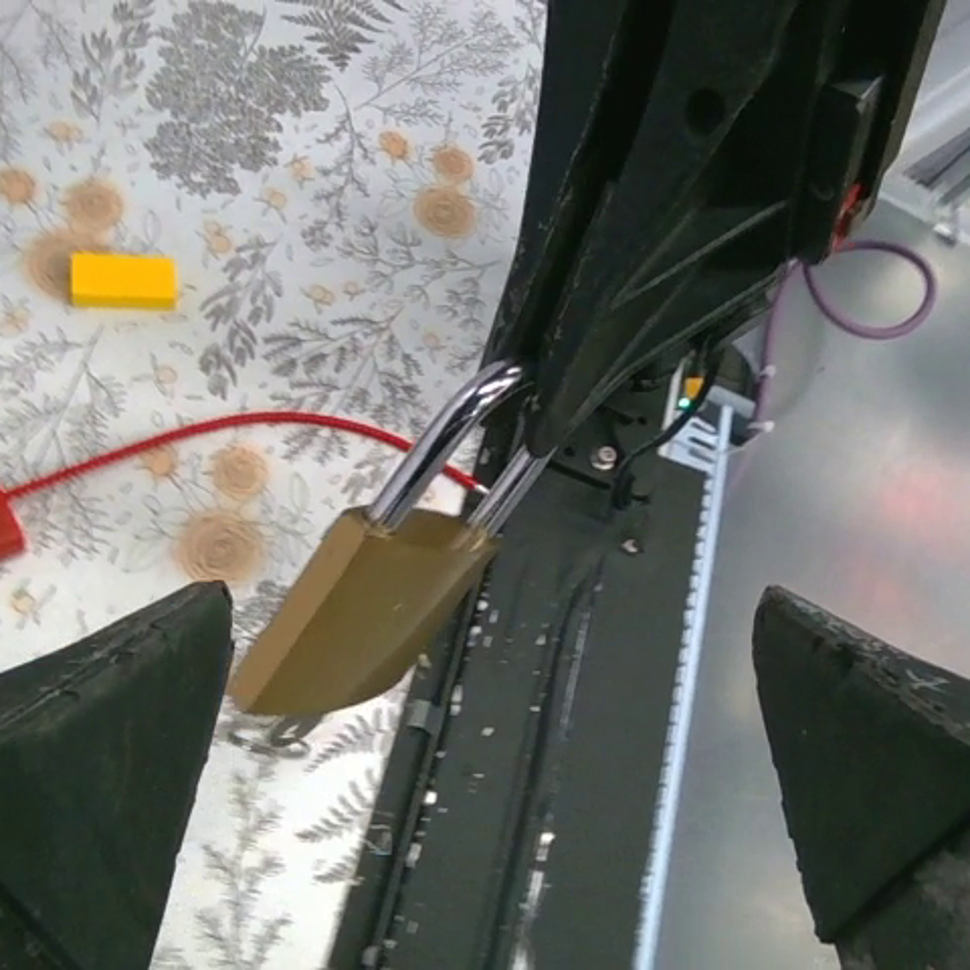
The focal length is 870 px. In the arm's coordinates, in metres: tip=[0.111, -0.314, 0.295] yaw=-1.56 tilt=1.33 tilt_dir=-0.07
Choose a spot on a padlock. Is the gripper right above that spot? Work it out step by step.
Padlock: pixel (395, 566)
Going straight down, the gripper lands at: (386, 697)
Error right in the image ≈ -0.007 m
Error up in the image ≈ 0.020 m
Image right, in the arm's axes = (cos(yaw), sin(yaw)) = (cos(-1.56), sin(-1.56)) = (0.011, -1.000)
Image up, in the arm's axes = (-sin(yaw), cos(yaw)) = (1.000, 0.011)
Move = error right × image right + error up × image up = -0.007 × (0.011, -1.000) + 0.020 × (1.000, 0.011) = (0.020, 0.007) m
New position = tip + move = (0.111, -0.314) + (0.020, 0.007) = (0.131, -0.307) m
Length of the move = √(0.020² + 0.007²) = 0.021 m
Lined up (within 0.02 m)? 0.021 ≥ 0.02, so no
